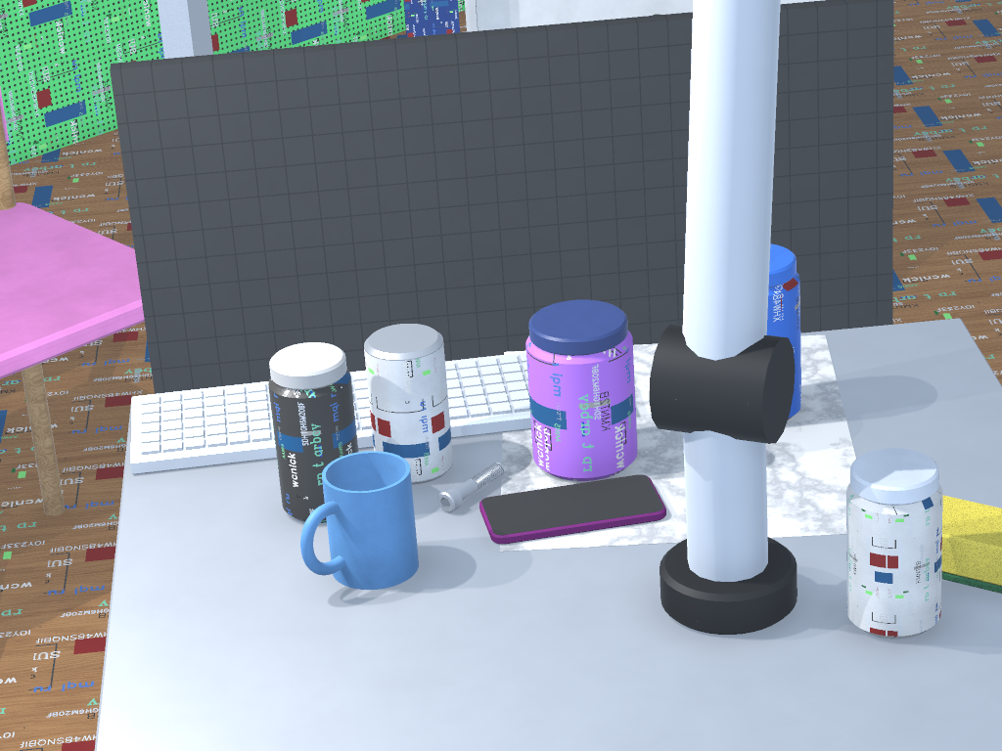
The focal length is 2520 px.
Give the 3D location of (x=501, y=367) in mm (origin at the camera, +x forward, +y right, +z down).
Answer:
(2268, 0, -7)

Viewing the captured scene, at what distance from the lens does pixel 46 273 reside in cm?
310.8

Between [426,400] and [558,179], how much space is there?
57.4 centimetres

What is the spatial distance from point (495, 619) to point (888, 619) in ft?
0.971

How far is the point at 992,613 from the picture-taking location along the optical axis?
1873mm

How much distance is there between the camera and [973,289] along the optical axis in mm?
3991

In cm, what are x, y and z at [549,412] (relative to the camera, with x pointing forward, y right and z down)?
(207.4, 4.0, 3.0)

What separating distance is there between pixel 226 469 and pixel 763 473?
527mm

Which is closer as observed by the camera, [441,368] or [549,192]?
[441,368]

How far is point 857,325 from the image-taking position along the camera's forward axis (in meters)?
2.695

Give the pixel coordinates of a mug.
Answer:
[365,521]

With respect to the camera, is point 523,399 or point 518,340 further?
point 518,340

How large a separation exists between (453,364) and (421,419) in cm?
20.0

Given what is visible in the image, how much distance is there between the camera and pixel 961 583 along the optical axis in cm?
191.2

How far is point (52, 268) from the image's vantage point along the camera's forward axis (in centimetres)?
312.1

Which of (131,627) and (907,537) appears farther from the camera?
(131,627)

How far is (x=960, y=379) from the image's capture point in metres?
2.223

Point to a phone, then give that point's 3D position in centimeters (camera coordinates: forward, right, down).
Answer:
(571, 508), at (204.0, 5.7, 10.8)

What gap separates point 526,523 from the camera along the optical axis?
79.63 inches
